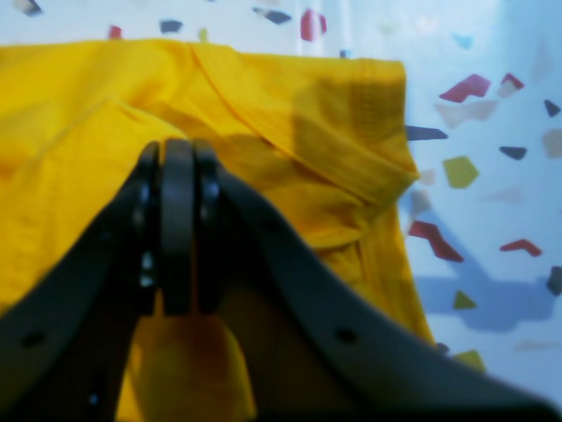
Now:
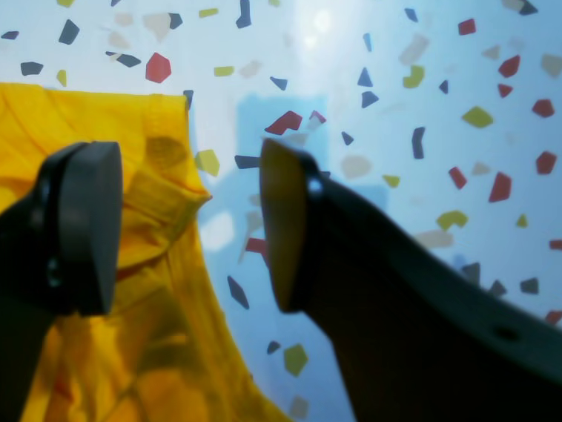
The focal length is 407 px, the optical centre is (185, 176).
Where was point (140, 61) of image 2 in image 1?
[291, 18]
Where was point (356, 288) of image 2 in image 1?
on the gripper
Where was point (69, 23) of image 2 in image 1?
out of view
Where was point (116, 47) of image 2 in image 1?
[264, 2]
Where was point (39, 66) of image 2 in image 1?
[179, 24]
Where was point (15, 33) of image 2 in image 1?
out of view
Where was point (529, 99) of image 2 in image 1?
out of view
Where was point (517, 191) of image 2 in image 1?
out of view
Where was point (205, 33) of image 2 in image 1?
out of view
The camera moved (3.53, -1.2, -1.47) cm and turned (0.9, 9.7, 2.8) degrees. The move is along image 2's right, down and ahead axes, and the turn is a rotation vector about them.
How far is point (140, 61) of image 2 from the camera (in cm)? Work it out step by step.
Same point in image 1: (291, 18)
Lens distortion: small
With the camera's turn undone = (291, 18) rotated by (-0.9, -9.7, -2.8) degrees = (212, 26)
Parallax in x = 212 - 140 = 72 px
Pixels from centre = 212 - 185 = 27 px
Depth = (focal length · move right - pixels from centre · move ahead) / parallax = (407 · 3.53 - 27 · (-1.47)) / 72 = (1436.71 - (-39.69)) / 72 = 1476.4 / 72 = 20.5 cm
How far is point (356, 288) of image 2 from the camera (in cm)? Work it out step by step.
Same point in image 1: it moves with the camera, so can't triangulate
Depth ≈ 7.4 cm
